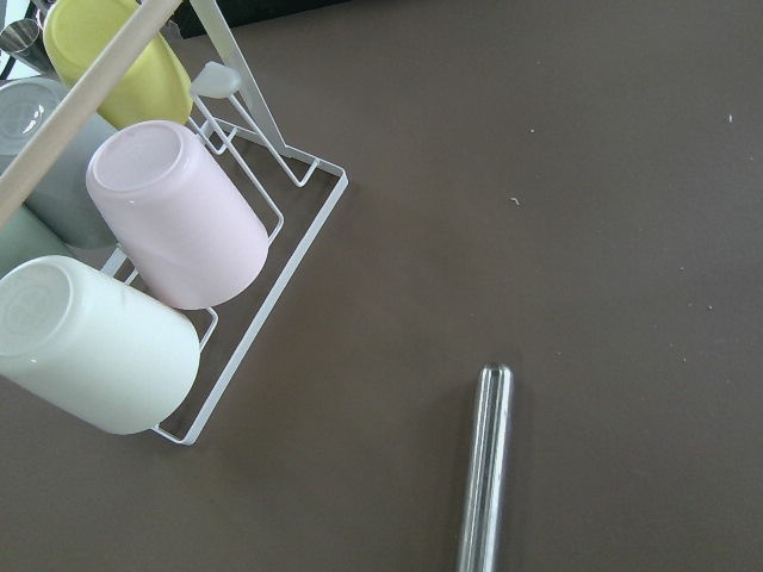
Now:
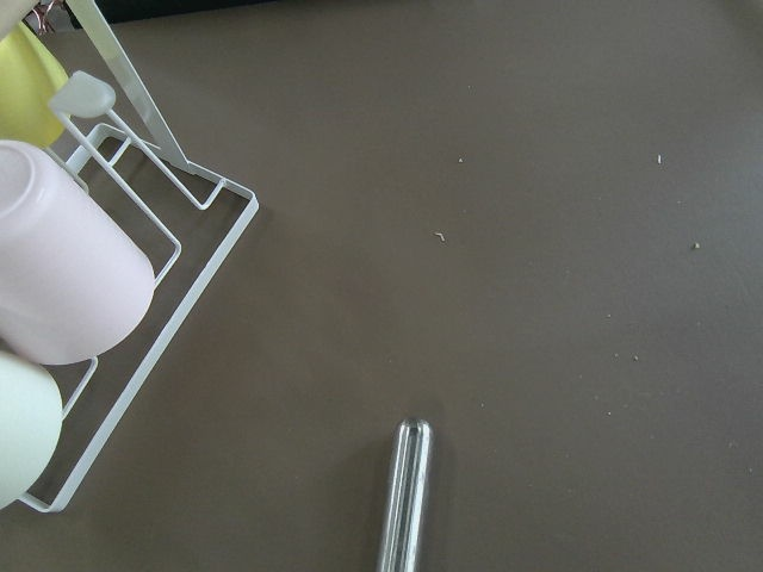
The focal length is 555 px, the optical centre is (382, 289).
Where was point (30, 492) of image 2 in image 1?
[164, 428]
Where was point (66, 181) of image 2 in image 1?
[205, 152]
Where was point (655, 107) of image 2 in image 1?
[725, 69]
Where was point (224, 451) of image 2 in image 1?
[326, 393]
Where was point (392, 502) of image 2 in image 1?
[478, 434]
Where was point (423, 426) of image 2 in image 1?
[504, 369]
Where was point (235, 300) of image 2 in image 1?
[331, 265]
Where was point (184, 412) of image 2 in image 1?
[290, 361]
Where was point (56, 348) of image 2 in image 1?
[194, 292]
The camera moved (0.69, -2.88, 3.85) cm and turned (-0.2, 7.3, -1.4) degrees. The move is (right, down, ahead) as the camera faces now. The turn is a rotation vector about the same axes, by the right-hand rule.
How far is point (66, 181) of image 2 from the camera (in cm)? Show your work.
Match in image 1: (205, 152)
Lens distortion: small
Corrected for the turn = (205, 152) rotated by (0.2, -7.3, 1.4) degrees = (127, 138)
Parallax in x = 127 − 66 = 61 px
Pixels from centre = 127 − 382 = -255 px
Depth = (focal length × move right − pixels from centre × move ahead) ÷ parallax = (555 × 0.69 − (-255) × 3.85) ÷ 61 = (382.95 − (-981.75)) ÷ 61 = 1364.7 ÷ 61 = 22.4 cm
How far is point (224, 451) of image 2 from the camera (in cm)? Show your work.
Match in image 1: (326, 393)
Lens distortion: small
Corrected for the turn = (326, 393) rotated by (0.2, -7.3, 1.4) degrees = (251, 391)
Parallax in y = 391 − 451 = -60 px
Pixels from centre = 391 − 289 = 102 px
Depth = (focal length × move down − pixels from centre × move ahead) ÷ parallax = (555 × (-2.88) − 102 × 3.85) ÷ (-60) = (-1598.4 − 392.7) ÷ (-60) = -1991.1 ÷ (-60) = 33.2 cm
